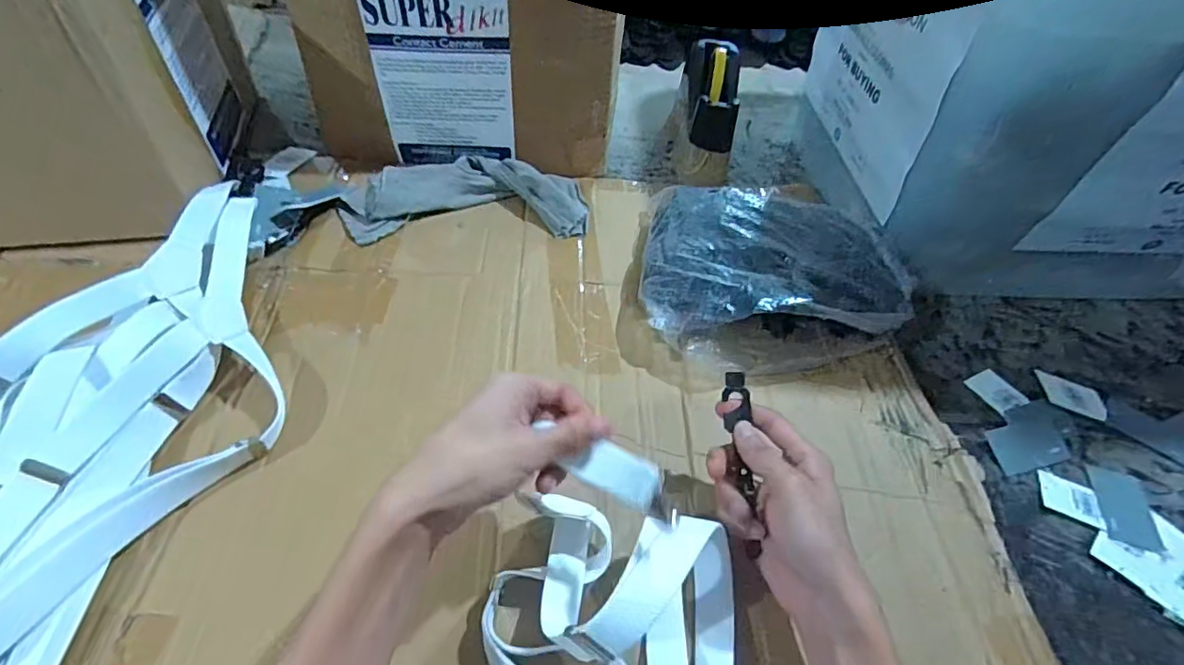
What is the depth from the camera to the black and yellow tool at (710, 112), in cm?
73.4
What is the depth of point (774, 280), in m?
0.494
